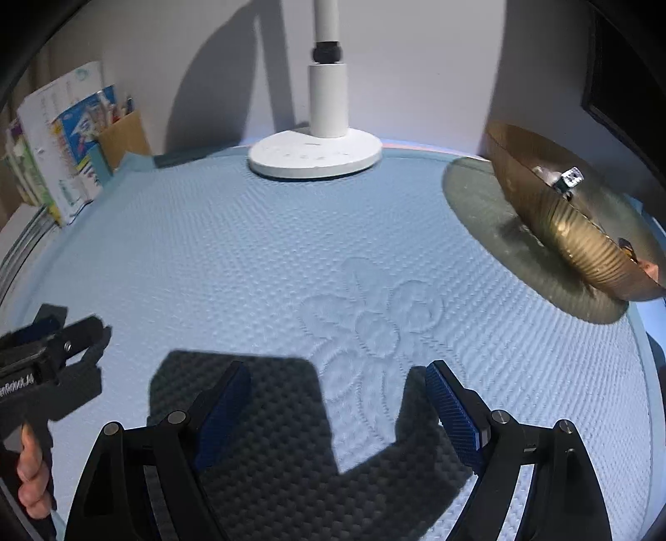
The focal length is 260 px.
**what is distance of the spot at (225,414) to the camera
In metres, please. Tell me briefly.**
Relative to the camera, the spot at (225,414) sits at a depth of 0.082 m.

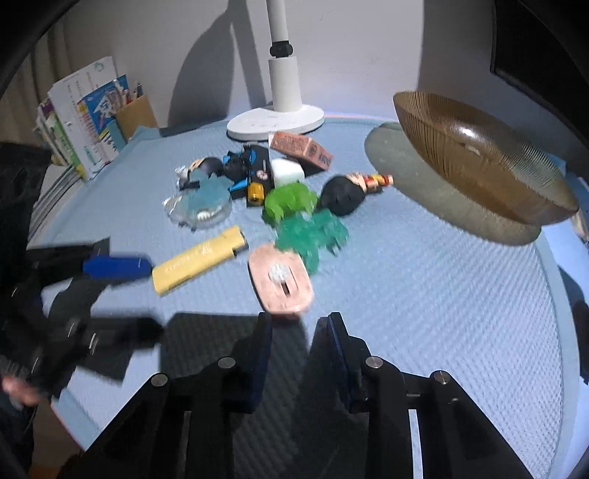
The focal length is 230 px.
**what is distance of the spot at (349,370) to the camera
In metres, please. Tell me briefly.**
Relative to the camera, the spot at (349,370) sits at a depth of 0.074 m.

